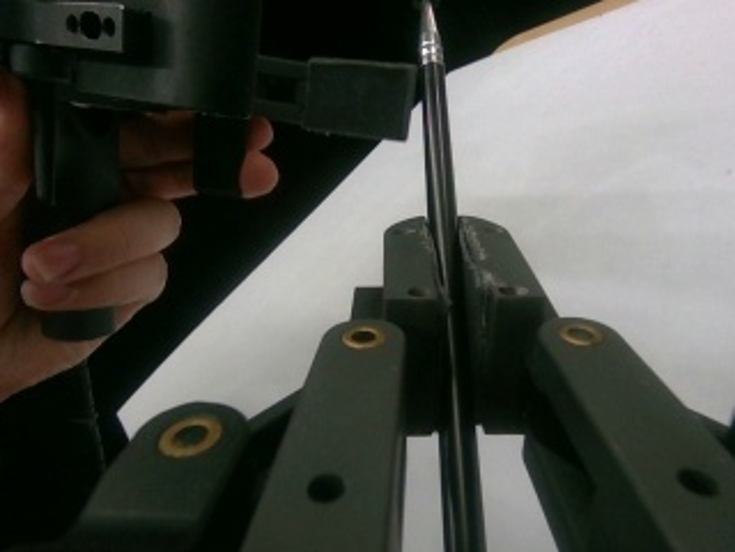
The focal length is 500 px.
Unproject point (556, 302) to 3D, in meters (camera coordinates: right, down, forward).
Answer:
(0.080, 0.011, 0.204)

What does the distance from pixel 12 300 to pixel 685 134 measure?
300 mm

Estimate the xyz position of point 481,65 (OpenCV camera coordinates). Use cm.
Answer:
(12.4, -22.8, 53.1)

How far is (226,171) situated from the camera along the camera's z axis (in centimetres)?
19.2

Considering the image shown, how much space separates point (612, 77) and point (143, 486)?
0.363 meters

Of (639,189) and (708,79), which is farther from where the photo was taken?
(708,79)

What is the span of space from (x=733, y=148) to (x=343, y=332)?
0.214 metres

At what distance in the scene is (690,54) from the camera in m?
0.280

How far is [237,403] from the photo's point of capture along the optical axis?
0.314m

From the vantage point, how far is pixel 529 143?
0.326m

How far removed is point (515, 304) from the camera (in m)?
0.076

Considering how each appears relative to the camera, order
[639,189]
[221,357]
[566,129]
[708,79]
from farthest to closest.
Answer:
1. [221,357]
2. [566,129]
3. [708,79]
4. [639,189]

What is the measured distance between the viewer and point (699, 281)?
0.167 meters

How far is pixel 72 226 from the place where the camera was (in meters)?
0.181

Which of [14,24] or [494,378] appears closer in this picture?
[494,378]

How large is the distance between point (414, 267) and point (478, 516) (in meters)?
0.043

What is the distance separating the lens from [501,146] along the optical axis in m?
0.349
